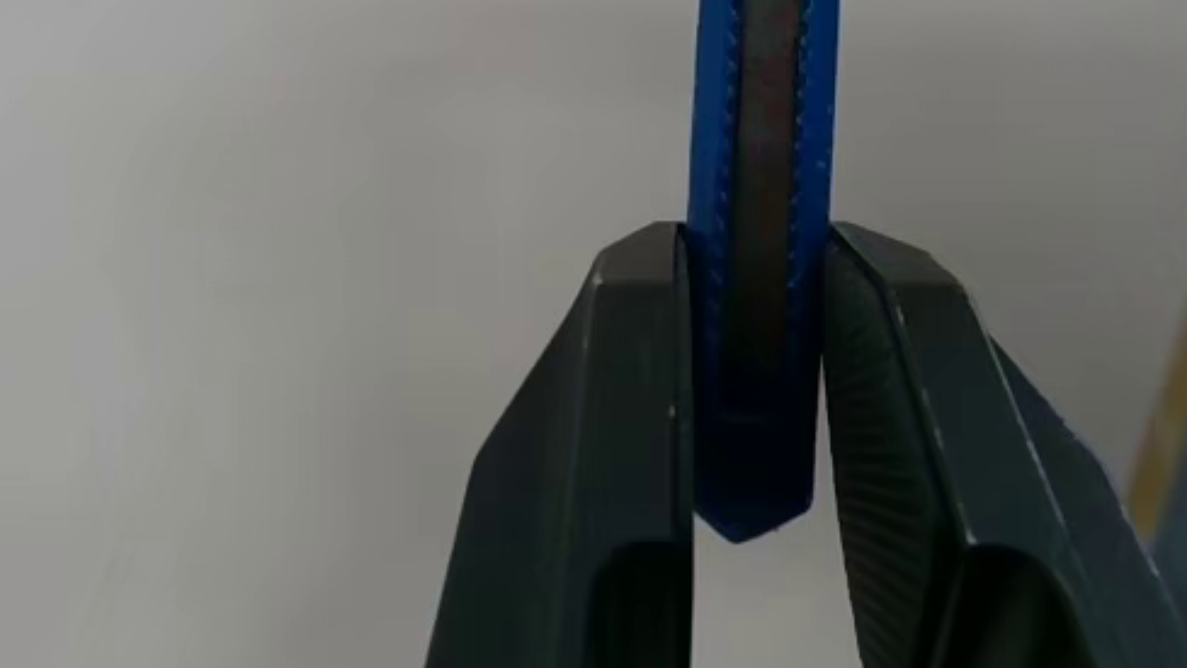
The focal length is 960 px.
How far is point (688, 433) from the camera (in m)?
0.06
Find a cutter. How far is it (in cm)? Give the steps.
Pixel: (768, 98)
Endpoints: (697, 69), (836, 77)
Size in pixels = √((836 − 697)² + (77 − 69)²) = 139 px
True size ≈ 1.3 cm
Distance = focal length × true size ÷ size in pixels = 960 × 1.3 ÷ 139 = 9.0 cm
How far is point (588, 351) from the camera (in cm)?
7.0
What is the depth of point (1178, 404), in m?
0.15
